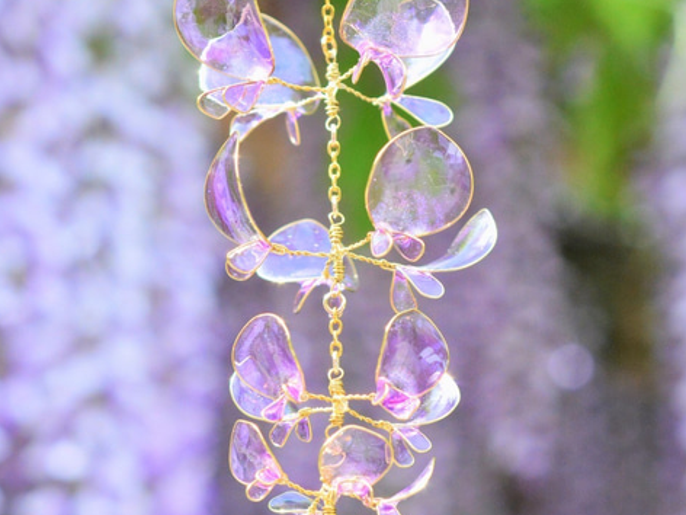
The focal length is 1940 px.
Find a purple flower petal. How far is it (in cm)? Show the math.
Position in the image: (419, 184)
Endpoints: (380, 230), (454, 141)
Size in pixels = √((454 − 380)² + (230 − 141)²) = 116 px
Real size ≈ 1.4 cm
Depth = focal length × real size ÷ size in pixels = 1940 × 1.4 ÷ 116 = 23.4 cm
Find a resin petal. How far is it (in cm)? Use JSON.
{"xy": [407, 8], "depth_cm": 23.4}
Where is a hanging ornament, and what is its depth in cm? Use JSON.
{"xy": [313, 258], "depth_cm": 25.3}
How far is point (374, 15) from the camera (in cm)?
23.5
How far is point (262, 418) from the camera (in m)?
0.246
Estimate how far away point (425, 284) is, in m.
0.239
